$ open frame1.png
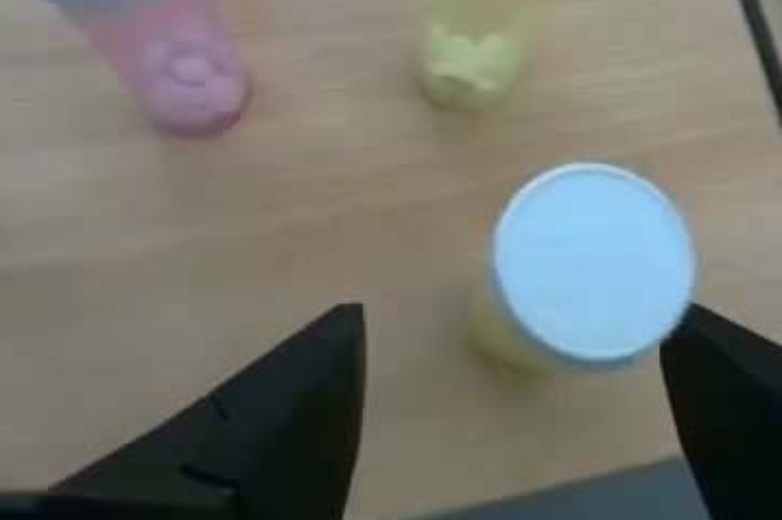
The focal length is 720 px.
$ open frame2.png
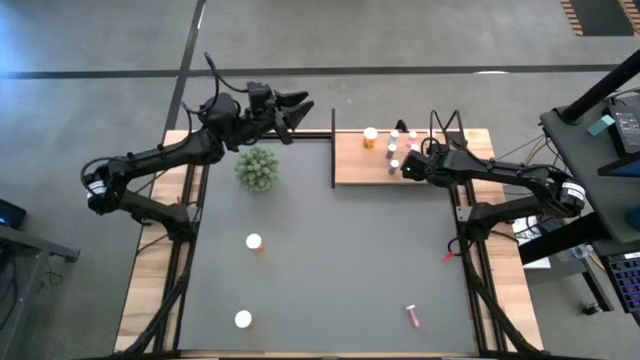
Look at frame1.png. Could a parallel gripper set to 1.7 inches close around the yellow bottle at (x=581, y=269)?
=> yes
